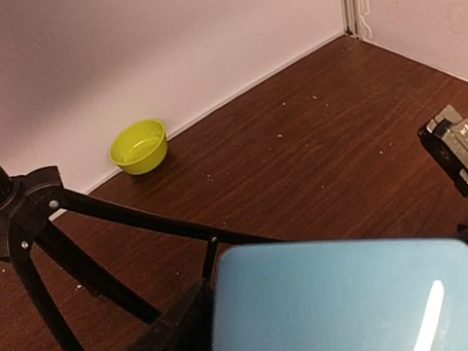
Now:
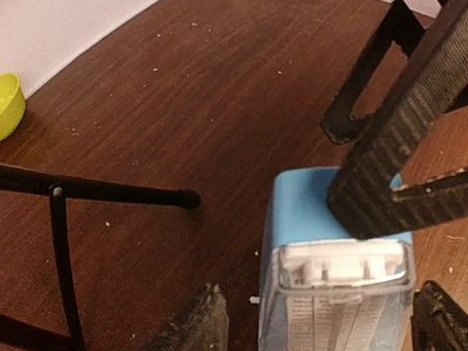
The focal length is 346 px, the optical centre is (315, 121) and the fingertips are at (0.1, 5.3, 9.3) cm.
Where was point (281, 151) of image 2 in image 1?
[372, 220]
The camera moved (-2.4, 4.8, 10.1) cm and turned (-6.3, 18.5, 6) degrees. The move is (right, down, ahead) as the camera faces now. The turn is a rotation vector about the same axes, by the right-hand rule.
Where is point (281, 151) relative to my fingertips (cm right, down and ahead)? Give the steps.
Same point in image 1: (372, 220)
Lens distortion: too large to triangulate
Depth ~ 34.8 cm
Right of the camera = (x - centre x) * depth / focal length = (281 - 315) * 34.8 / 346 = -3.4 cm
Down from the camera = (y - centre y) * depth / focal length = (151 - 121) * 34.8 / 346 = 3.0 cm
Offset = (right, down, depth) - fingertips = (-3.4, 3.0, 34.8) - (0.1, 5.3, 9.3) = (-3.5, -2.3, 25.5) cm
Between the fingers? no
